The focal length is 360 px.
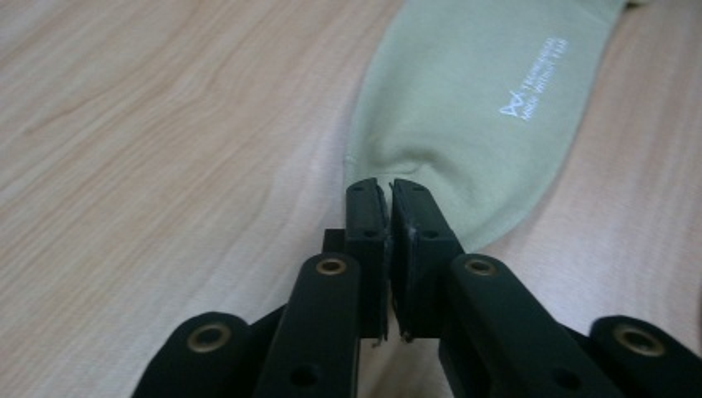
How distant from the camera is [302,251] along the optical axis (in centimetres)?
11.3

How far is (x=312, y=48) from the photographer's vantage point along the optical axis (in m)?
0.15

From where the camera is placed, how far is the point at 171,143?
0.436 feet

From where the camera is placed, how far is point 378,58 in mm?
132

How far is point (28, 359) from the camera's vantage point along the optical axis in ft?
0.34

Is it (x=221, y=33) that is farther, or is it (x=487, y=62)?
(x=221, y=33)

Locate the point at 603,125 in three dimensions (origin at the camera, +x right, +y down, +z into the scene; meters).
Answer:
(0.089, -0.026, 0.126)

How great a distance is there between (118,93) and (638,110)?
19.9cm

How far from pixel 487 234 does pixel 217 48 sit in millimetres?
131

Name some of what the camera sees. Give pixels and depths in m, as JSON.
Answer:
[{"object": "sock", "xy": [471, 106], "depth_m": 0.115}]

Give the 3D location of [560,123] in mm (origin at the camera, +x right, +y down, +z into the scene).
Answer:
(73, -27, 125)

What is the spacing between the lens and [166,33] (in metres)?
0.16

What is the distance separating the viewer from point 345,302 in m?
0.06

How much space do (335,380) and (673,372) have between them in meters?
0.05

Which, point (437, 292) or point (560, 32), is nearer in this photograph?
point (437, 292)

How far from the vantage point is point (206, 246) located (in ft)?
0.38

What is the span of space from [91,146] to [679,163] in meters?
0.21

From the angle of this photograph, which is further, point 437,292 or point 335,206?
point 335,206
